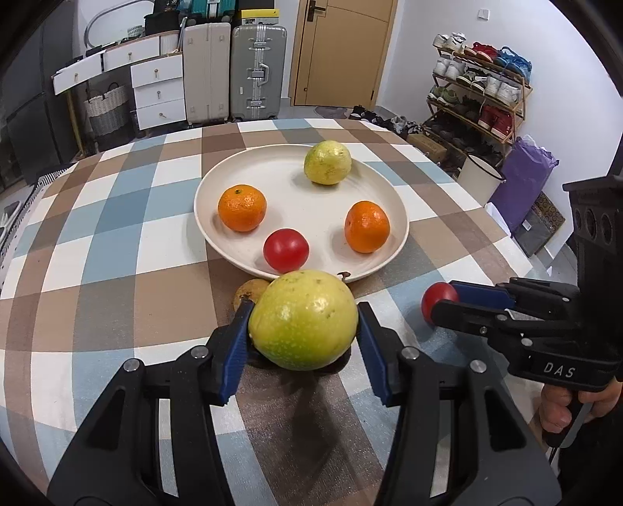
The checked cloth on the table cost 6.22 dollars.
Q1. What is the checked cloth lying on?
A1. On the table.

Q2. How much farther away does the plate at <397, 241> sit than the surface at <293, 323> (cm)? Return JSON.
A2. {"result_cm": 12.8}

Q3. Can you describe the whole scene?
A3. A table with a checked cloth holds a pale plate with several round fruits on it, and a black gripper in front has a yellow-green fruit between its jaws. Another black gripper, held by a person's hand, reaches in from the right with a red round item at its tip. Behind the table are suitcases, white drawers, a closed door and a rack full of shoes.

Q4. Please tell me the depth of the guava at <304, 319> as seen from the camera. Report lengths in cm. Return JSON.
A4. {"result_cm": 9.4}

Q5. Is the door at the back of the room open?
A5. No, it's closed.

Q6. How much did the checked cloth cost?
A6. The checked cloth cost 6.22 dollars.

